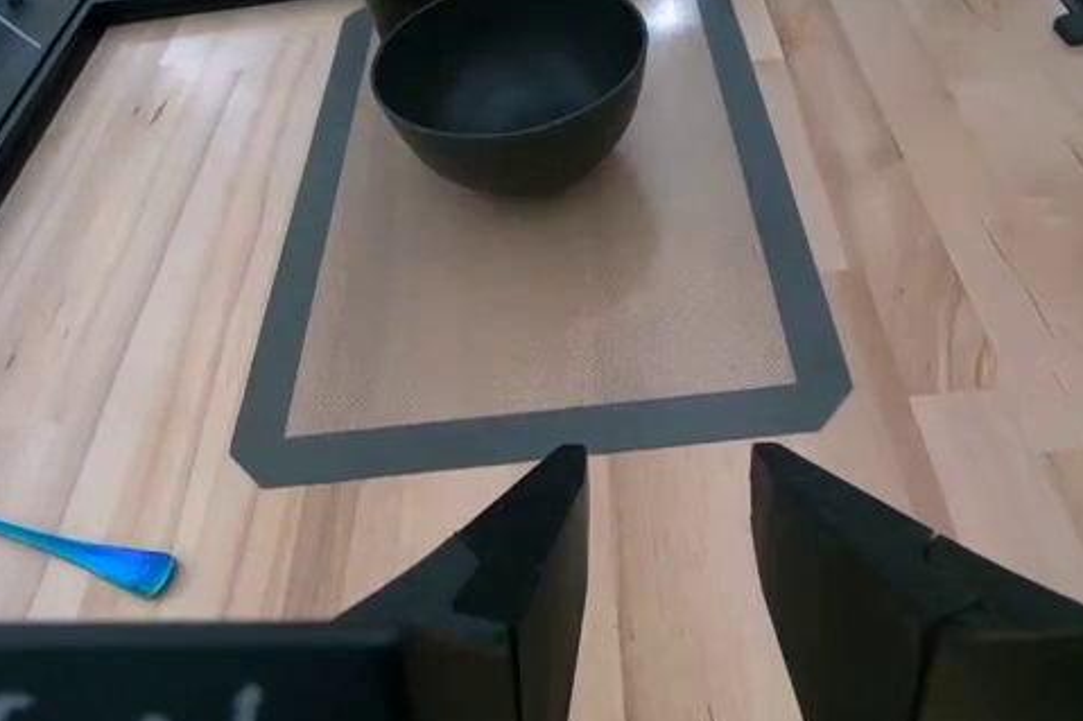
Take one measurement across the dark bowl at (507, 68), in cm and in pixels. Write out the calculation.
Actual span ≈ 14.2 cm
Edges: (374, 85), (638, 85)
Span in the image = 638 − 374 = 264 px
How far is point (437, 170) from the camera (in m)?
0.39
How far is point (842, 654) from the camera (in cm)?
7.4
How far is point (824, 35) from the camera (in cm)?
49.9
